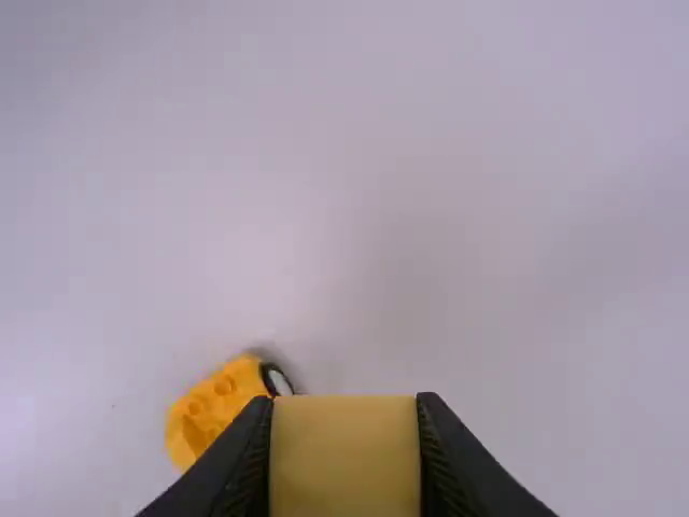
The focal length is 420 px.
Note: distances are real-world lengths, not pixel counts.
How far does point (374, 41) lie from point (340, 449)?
194 millimetres

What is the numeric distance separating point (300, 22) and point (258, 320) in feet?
0.499

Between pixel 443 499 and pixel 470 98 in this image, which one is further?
pixel 470 98

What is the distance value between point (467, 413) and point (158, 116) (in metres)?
0.219

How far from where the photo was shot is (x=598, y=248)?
209 mm

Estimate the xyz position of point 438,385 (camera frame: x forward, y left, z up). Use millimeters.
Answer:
(214, -47, -62)

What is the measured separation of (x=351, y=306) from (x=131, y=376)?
122mm

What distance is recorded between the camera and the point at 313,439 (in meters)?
0.087

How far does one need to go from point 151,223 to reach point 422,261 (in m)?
0.141

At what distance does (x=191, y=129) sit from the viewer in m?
0.215

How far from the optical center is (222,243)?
21.7cm

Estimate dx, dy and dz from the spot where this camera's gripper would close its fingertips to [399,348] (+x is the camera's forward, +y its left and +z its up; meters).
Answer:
(0.120, -0.027, -0.008)

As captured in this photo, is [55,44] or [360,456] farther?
[55,44]

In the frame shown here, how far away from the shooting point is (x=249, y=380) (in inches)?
7.72

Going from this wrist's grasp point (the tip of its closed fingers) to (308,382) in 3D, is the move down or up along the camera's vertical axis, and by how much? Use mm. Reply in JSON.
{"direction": "down", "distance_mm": 27}

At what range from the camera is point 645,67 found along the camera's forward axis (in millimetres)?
205

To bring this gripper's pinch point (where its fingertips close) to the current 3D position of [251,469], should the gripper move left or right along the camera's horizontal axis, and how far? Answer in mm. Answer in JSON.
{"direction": "left", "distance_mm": 17}

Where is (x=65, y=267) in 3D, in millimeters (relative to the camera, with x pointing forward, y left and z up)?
(220, 148, -2)

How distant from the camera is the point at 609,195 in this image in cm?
20.7

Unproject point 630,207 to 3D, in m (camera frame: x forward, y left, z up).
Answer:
(0.207, -0.141, 0.028)

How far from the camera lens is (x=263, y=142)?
21.4cm

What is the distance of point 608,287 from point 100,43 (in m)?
0.286

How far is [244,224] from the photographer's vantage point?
21.6 cm

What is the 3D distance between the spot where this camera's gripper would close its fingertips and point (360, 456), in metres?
0.011
